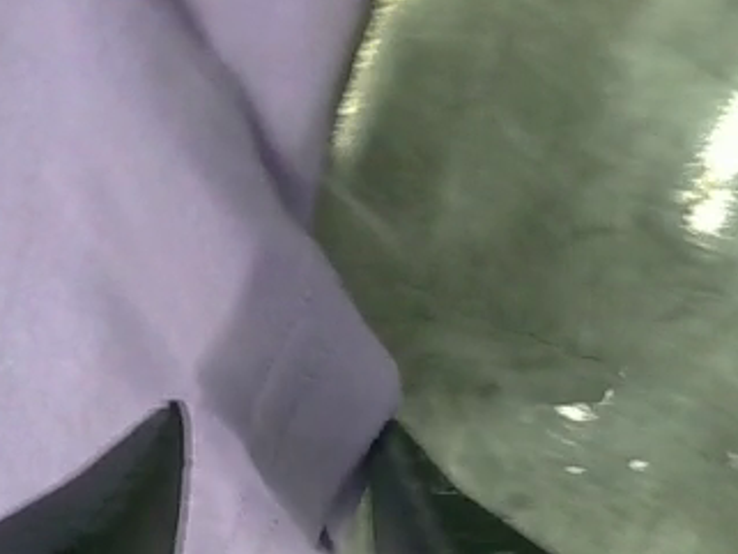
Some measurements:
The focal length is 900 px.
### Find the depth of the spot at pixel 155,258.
Roughly 147 millimeters

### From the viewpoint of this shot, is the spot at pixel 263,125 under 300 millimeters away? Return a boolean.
True

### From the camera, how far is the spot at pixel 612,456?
Roughly 159 millimeters

